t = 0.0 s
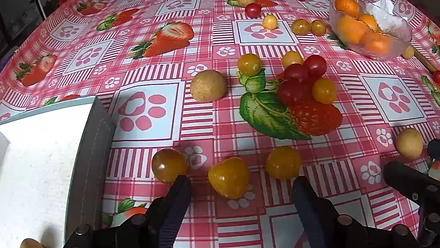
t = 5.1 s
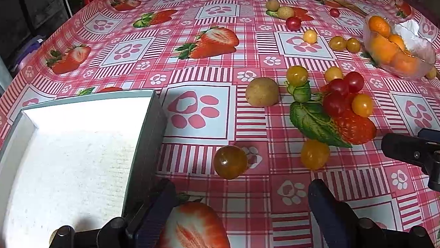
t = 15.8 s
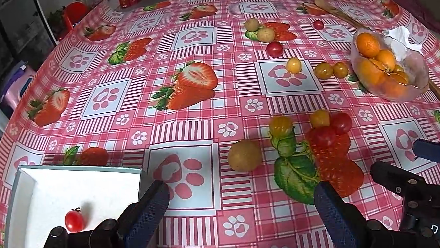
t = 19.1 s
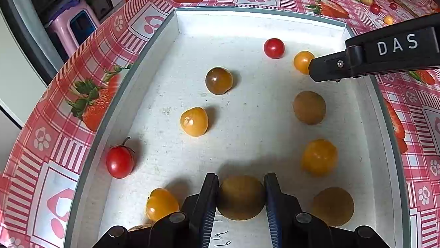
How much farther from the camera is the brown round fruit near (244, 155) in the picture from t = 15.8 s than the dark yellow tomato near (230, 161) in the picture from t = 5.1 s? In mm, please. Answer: 33 millimeters.
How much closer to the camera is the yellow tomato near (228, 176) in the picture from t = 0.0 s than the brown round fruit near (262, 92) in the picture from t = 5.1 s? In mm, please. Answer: 53 millimeters.
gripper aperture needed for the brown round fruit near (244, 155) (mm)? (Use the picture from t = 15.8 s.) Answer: Approximately 29 millimeters.
